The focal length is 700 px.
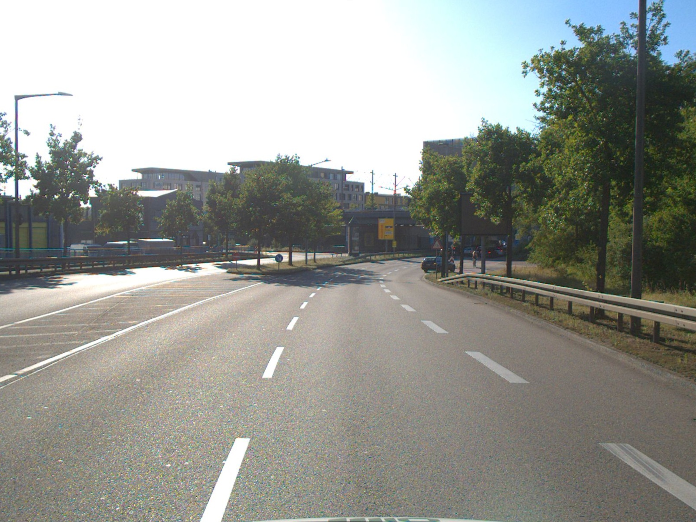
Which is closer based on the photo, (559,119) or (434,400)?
(434,400)

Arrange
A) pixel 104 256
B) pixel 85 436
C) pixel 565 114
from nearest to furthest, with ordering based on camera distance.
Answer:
1. pixel 85 436
2. pixel 565 114
3. pixel 104 256

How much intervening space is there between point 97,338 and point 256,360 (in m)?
3.92

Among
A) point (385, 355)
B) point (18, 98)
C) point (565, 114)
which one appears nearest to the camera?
point (385, 355)

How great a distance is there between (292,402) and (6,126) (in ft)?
86.0

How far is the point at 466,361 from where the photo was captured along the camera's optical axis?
35.4ft

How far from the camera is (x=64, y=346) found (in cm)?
1169

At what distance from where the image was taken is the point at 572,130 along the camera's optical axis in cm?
1819

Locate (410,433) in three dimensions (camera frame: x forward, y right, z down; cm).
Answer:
(633, 56, 148)

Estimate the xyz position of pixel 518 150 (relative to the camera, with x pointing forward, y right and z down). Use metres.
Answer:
(27.34, 6.65, -4.09)

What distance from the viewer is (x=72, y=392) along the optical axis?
7.92 meters

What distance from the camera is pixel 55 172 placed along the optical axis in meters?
41.4

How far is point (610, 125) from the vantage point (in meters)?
17.2

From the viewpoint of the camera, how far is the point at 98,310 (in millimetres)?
18654

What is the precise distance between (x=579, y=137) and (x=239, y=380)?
998 cm

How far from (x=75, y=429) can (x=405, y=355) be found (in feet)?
19.5

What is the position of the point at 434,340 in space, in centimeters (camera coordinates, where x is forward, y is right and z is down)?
(1343, 165, 145)

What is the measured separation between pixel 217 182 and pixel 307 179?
1834 centimetres

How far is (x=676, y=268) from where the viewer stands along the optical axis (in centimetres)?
2595

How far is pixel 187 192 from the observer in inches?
2586

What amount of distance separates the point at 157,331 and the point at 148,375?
5.20m

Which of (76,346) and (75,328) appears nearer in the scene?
(76,346)

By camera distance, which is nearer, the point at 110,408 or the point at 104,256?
the point at 110,408
